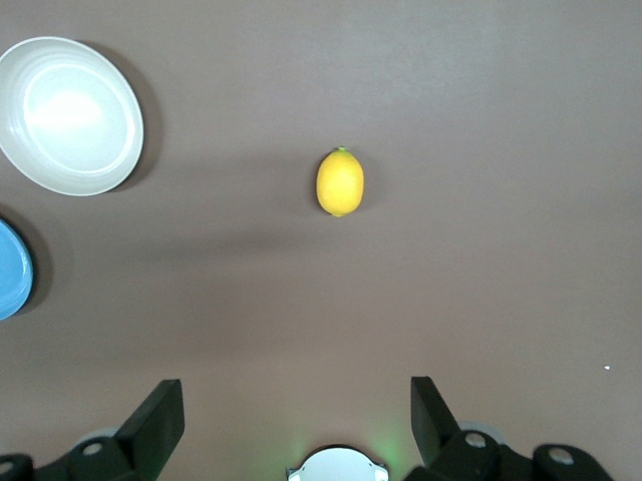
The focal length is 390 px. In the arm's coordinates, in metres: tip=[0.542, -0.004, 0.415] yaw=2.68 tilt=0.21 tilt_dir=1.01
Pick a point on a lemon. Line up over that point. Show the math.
Lemon: pixel (339, 177)
Spot straight below the gripper: (317, 199)
Error right in the picture ≈ 0.028 m
Error up in the picture ≈ 0.031 m
Picture right, in the arm's axes = (cos(yaw), sin(yaw)) = (cos(2.68), sin(2.68)) = (-0.895, 0.445)
Picture up, in the arm's axes = (-sin(yaw), cos(yaw)) = (-0.445, -0.895)
Move = error right · picture right + error up · picture up = 0.028 · (-0.895, 0.445) + 0.031 · (-0.445, -0.895) = (-0.039, -0.015) m
Target = tip + move = (0.542, -0.004) + (-0.039, -0.015) = (0.503, -0.019) m
Length of the move = √((-0.039)² + (-0.015)²) = 0.042 m
Lined up to begin with (within 0.02 m)? 0.042 ≥ 0.02, so no
